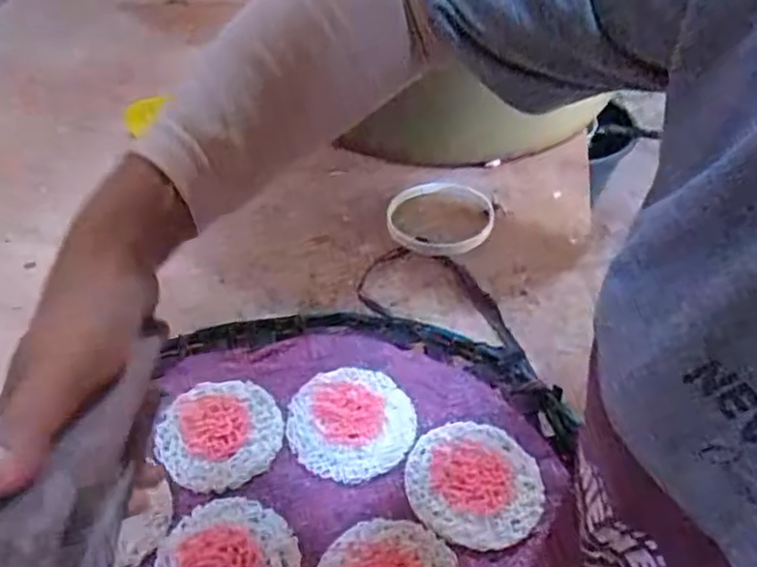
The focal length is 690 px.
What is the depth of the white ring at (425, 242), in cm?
60.0
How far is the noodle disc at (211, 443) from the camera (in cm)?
45.4
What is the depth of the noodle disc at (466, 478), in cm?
41.7
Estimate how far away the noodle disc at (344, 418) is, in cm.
45.2
